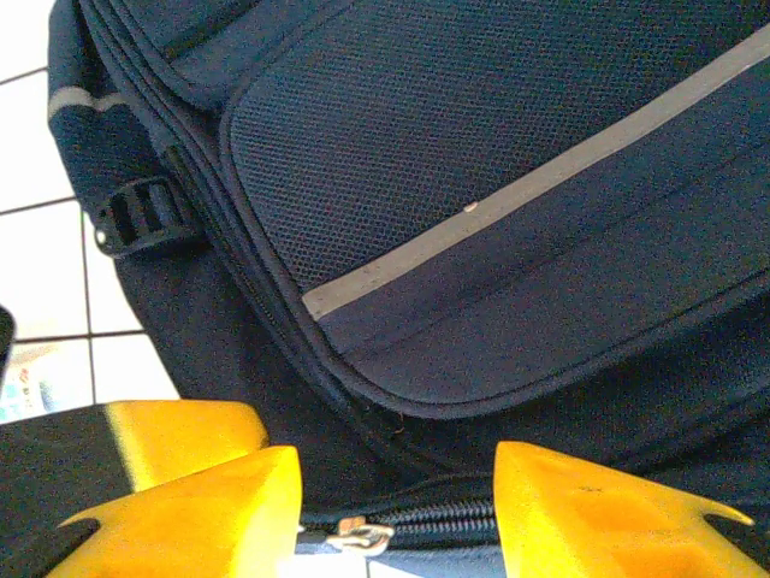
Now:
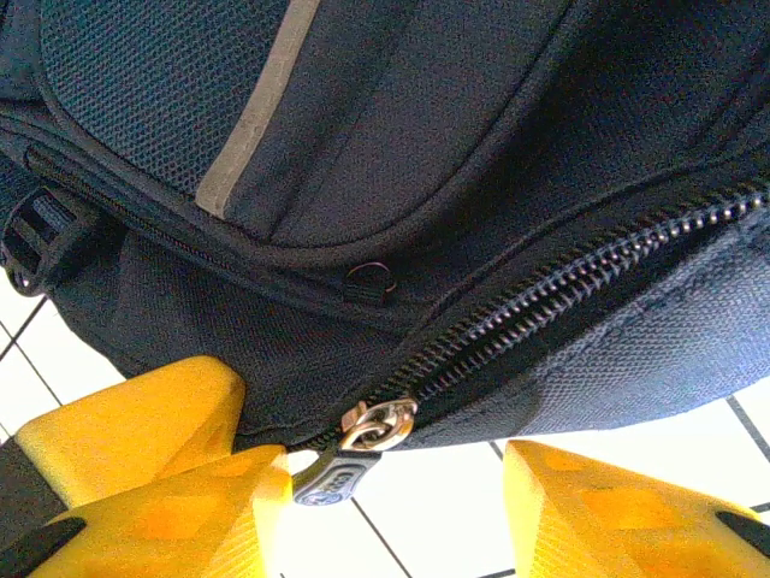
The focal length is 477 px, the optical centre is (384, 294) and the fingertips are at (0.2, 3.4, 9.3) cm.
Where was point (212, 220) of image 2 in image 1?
[307, 317]
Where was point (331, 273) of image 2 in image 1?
[370, 405]
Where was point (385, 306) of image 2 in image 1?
[389, 440]
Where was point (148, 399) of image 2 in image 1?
[200, 420]
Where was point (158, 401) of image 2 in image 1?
[206, 425]
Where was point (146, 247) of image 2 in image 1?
[222, 277]
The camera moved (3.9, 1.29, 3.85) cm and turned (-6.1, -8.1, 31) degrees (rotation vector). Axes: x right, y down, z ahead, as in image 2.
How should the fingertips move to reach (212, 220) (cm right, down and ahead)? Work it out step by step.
In image 1: (307, 317)
Lens distortion: small
With the camera's turn undone = (307, 317) rotated by (6.1, 8.1, -31) degrees = (381, 287)
Shift in x = 381 - 212 = 169 px
Pixels from centre = 381 - 384 = -3 px
Depth = (focal length * move right - pixels from centre * move ahead) / shift = (477 * 3.9 - (-3) * 3.85) / 169 = (1860.3 - (-11.55)) / 169 = 1871.85 / 169 = 11.1 cm
Right of the camera = (x - centre x) * depth / focal length = (212 - 384) * 11.1 / 477 = -4.0 cm
Down from the camera = (y - centre y) * depth / focal length = (220 - 294) * 11.1 / 477 = -1.7 cm
Offset = (right, down, depth) - fingertips = (-4.0, -1.7, 11.1) - (0.2, 3.4, 9.3) = (-4.2, -5.1, 1.8) cm
Would the fingertips close on that exact spot? no
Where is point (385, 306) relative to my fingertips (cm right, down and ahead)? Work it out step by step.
In image 1: (389, 440)
Lens distortion: small
With the camera's turn undone = (389, 440) rotated by (6.1, 8.1, -31) degrees = (514, 350)
Shift in x = 514 - 385 = 129 px
Pixels from centre = 514 - 384 = 130 px
Depth = (focal length * move right - pixels from centre * move ahead) / shift = (477 * 3.9 - 130 * 3.85) / 129 = (1860.3 - 500.5) / 129 = 1359.8 / 129 = 10.5 cm
Right of the camera = (x - centre x) * depth / focal length = (385 - 384) * 10.5 / 477 = 0.0 cm
Down from the camera = (y - centre y) * depth / focal length = (306 - 294) * 10.5 / 477 = 0.3 cm
Offset = (right, down, depth) - fingertips = (0.0, 0.3, 10.5) - (0.2, 3.4, 9.3) = (-0.2, -3.1, 1.2) cm
Would the fingertips close on that exact spot? no
